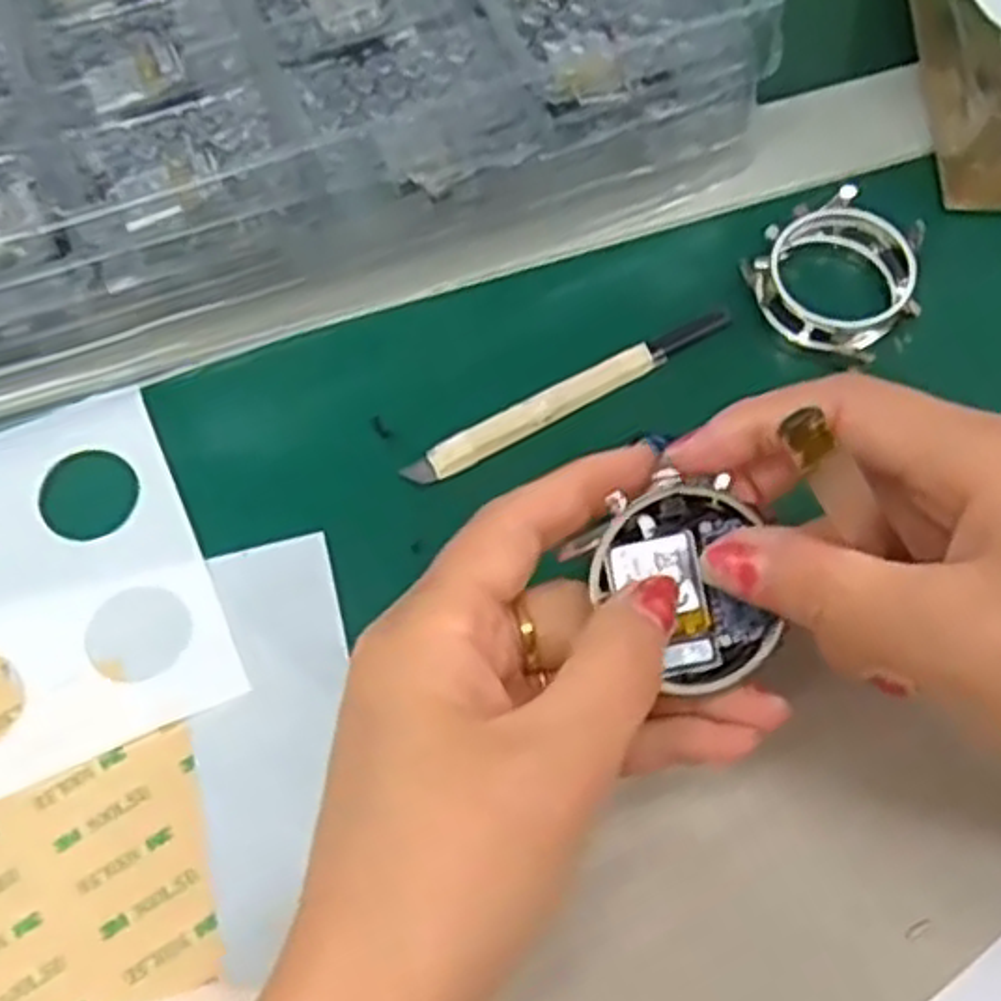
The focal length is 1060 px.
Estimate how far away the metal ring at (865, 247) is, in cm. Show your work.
Edges: (740, 269), (918, 269)
Actual size parallel to the image plane ≈ 5.6 cm
Apparent size = 918 − 740 = 178 px
Depth = focal length × actual size / apparent size = 1060 × 5.6 / 178 = 33.3 cm
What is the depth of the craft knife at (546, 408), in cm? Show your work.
Edges: (407, 480), (722, 314)
Actual size parallel to the image plane ≈ 10.9 cm
Apparent size = √((722 − 407)² + (480 − 314)²) = 356 px
Depth = focal length × actual size / apparent size = 1060 × 10.9 / 356 = 32.5 cm
